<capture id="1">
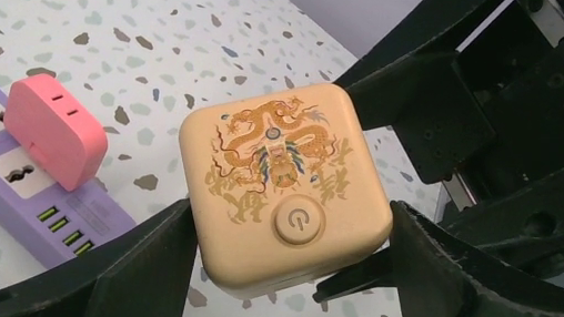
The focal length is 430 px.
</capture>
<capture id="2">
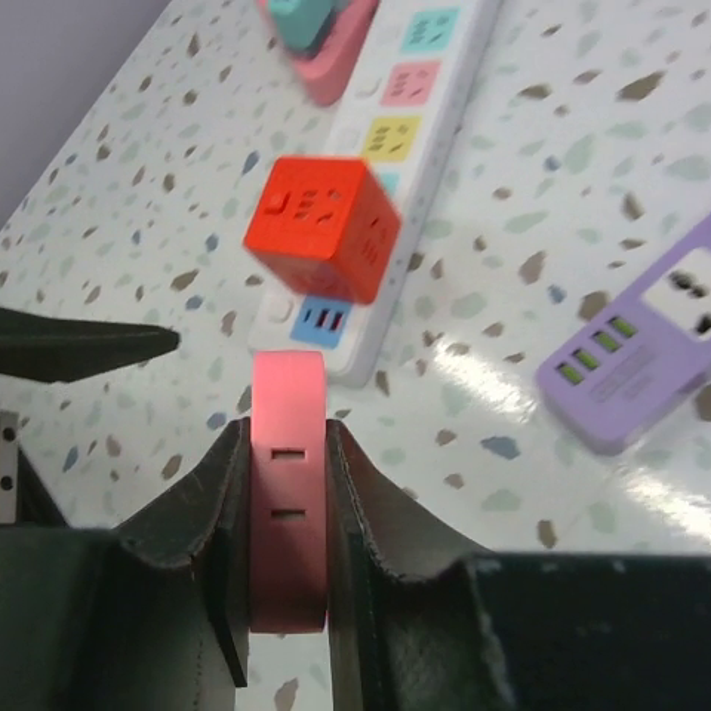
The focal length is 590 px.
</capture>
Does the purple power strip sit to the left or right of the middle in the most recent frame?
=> Right.
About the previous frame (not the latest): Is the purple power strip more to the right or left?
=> Left.
